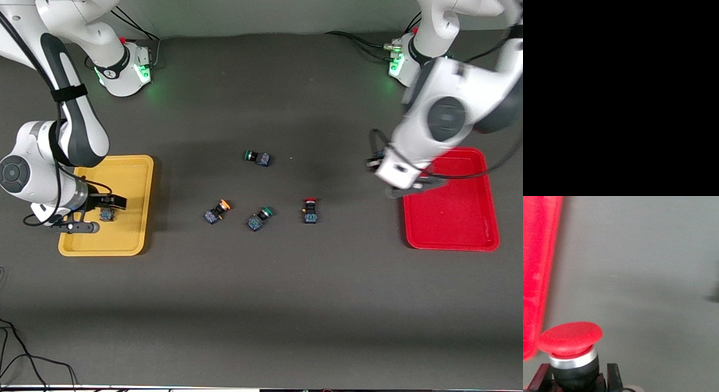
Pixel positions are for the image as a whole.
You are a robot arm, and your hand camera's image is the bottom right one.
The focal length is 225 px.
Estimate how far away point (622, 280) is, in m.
0.35
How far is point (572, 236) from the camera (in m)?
0.33
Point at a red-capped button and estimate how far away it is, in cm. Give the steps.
Pixel: (571, 336)
Endpoints: (539, 348), (602, 332)
Apparent size = sqrt((602 - 539)^2 + (348 - 332)^2) = 65 px
True size ≈ 3.8 cm
Depth = focal length * true size / apparent size = 225 * 3.8 / 65 = 13.2 cm
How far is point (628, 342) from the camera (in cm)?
38.7
